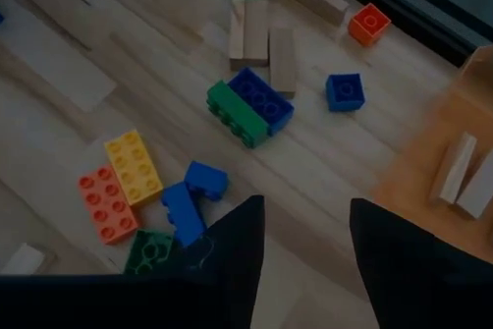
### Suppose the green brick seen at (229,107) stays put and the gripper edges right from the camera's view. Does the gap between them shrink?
No.

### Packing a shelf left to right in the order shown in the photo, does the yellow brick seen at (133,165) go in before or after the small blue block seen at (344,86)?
Before.

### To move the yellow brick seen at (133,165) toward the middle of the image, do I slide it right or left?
Right.

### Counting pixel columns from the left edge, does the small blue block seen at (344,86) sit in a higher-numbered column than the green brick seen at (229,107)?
Yes.

